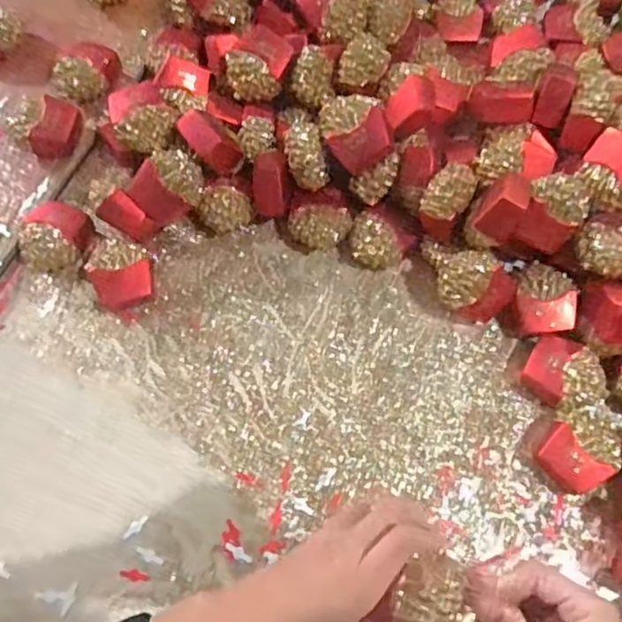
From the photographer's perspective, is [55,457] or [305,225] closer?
[55,457]

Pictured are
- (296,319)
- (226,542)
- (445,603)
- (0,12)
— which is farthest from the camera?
(0,12)

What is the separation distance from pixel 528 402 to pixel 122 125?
0.557m

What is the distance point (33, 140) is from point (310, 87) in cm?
34.5

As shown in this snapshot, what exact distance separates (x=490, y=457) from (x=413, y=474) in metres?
0.085

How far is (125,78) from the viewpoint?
0.802 meters

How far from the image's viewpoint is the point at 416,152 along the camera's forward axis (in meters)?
0.686

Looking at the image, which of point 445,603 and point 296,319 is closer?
point 445,603

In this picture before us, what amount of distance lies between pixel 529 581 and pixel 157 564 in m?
0.383

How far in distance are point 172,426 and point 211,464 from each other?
5.9cm

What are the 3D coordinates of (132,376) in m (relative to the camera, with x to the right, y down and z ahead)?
(-0.198, 0.073, 0.678)

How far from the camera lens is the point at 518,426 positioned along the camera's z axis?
26.02 inches

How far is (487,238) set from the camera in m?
0.646

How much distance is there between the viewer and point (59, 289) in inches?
28.21

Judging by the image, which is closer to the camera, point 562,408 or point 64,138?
point 562,408

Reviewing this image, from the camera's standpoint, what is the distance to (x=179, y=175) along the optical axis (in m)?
0.695

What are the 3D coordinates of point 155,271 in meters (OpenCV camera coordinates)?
(-0.180, -0.046, 0.709)

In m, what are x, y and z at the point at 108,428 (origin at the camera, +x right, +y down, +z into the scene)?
(-0.217, 0.125, 0.653)

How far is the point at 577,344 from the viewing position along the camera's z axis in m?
0.653

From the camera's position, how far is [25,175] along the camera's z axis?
755mm

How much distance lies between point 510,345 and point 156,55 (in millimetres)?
587

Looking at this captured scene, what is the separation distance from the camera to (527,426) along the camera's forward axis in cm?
66.3

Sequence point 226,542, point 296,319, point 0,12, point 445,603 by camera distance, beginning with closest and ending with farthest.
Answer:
point 445,603, point 226,542, point 296,319, point 0,12
